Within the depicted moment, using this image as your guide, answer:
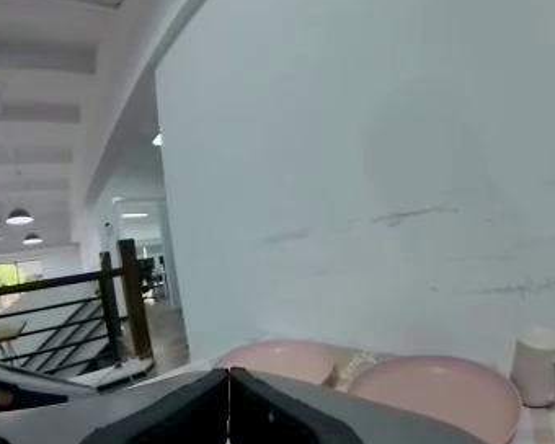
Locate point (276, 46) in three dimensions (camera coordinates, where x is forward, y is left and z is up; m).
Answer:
(0.644, -0.015, 0.501)

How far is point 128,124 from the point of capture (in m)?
1.666

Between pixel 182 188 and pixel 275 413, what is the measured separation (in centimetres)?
106.0

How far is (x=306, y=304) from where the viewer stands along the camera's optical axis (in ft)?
2.037

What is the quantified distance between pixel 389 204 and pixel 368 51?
13.07 inches

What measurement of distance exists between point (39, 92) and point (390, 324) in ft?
14.477

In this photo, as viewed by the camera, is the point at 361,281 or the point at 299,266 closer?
the point at 361,281

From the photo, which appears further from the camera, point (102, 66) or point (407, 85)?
point (102, 66)

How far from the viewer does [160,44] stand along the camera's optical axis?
103.9cm

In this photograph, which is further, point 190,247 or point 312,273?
point 190,247

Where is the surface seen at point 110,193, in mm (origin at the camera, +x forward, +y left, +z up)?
(3512, 2744, 541)

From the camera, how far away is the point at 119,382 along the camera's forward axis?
5.357ft

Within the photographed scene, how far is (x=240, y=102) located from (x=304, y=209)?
1.368 feet

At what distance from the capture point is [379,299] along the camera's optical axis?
0.500 m

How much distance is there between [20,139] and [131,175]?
2.178 meters

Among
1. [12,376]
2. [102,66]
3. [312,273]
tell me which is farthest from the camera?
[102,66]

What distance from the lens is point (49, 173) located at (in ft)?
12.184

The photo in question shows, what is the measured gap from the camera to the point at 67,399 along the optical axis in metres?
0.110

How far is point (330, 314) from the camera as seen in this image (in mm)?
573

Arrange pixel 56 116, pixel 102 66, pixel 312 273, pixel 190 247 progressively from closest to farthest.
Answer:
pixel 312 273 → pixel 190 247 → pixel 102 66 → pixel 56 116

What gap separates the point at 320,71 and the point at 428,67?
0.807 ft

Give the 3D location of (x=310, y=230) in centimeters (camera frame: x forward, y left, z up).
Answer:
(61.3, -8.2, -2.1)

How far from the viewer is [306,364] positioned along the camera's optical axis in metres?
0.458
